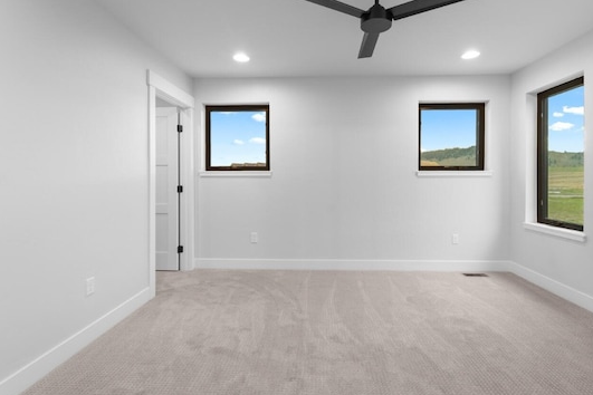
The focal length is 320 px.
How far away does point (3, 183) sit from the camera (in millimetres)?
1740

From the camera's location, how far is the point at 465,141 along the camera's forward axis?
4035 millimetres

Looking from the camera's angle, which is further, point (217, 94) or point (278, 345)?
point (217, 94)

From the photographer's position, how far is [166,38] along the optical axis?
2.94 m

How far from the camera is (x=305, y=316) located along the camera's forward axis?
9.01 feet

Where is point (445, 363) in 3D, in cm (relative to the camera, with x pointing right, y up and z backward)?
(92, -102, -202)

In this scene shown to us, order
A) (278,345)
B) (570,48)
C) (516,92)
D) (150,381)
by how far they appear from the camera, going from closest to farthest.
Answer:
1. (150,381)
2. (278,345)
3. (570,48)
4. (516,92)

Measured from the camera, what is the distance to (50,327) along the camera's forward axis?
6.81 feet

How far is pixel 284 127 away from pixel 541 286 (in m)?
3.37

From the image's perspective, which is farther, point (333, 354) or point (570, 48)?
point (570, 48)

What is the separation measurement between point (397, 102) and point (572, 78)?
1715mm

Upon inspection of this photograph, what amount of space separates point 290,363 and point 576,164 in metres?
3.21

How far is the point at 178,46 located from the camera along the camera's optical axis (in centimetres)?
311

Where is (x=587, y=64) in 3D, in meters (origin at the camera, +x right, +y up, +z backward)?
(2.56, 1.17, -2.68)

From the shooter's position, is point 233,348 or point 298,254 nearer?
point 233,348

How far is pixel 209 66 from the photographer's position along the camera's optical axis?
3.67 metres

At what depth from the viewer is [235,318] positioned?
273cm

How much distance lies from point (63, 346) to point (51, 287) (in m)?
0.40

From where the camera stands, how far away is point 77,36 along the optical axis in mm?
2196

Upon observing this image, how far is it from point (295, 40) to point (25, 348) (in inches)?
115

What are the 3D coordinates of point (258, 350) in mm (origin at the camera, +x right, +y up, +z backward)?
(-246, -1009, -2213)

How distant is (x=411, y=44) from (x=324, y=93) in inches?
51.0

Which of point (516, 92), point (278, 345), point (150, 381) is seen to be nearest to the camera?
point (150, 381)
